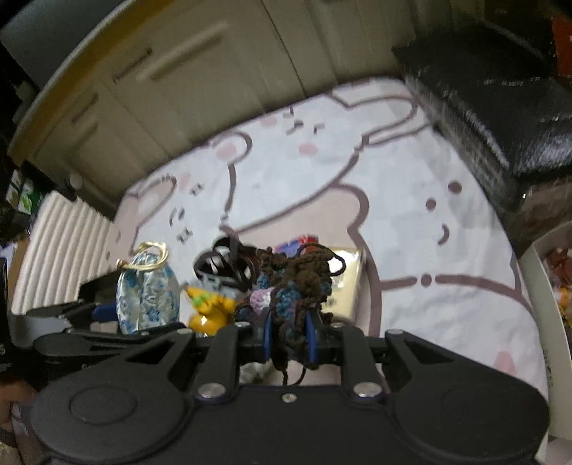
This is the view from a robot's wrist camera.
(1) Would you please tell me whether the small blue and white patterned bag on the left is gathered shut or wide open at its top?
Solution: It is gathered shut at the top.
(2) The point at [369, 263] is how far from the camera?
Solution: Depth: 293 millimetres.
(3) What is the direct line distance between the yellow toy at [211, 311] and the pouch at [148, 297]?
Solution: 90 millimetres or so.
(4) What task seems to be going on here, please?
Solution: The gripper seems to be picking up or handling an item from a pile of small objects.
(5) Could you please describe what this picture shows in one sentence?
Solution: A dark gripper reaches over a white surface patterned with brown branches and pink blossoms, where a pile of small assorted objects lies, with beige drawers or cabinets in the background.
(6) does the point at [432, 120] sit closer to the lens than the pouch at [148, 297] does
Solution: No
